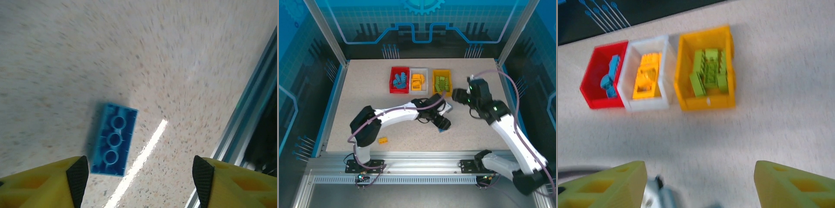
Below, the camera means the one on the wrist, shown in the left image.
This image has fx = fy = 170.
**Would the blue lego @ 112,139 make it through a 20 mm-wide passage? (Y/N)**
N

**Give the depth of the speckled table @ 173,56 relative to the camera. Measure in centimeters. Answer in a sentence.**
The distance between the lens and the speckled table @ 173,56 is 20.5 cm.

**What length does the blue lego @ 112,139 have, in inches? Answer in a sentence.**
The real-world length of the blue lego @ 112,139 comes to approximately 2.5 in.

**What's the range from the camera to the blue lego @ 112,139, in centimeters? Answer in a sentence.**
The distance between the lens and the blue lego @ 112,139 is 15.6 cm.

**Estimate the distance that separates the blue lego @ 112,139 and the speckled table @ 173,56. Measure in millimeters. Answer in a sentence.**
Taking depth into account, the blue lego @ 112,139 and the speckled table @ 173,56 are 123 mm apart.

